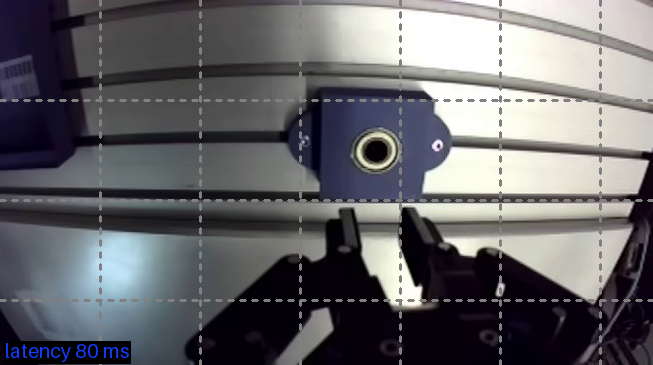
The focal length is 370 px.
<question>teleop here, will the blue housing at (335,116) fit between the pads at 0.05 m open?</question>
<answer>no</answer>
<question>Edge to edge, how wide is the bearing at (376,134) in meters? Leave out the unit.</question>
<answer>0.032</answer>
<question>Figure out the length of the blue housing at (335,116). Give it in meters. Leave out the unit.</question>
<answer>0.120</answer>
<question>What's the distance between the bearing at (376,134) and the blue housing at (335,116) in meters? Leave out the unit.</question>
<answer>0.029</answer>
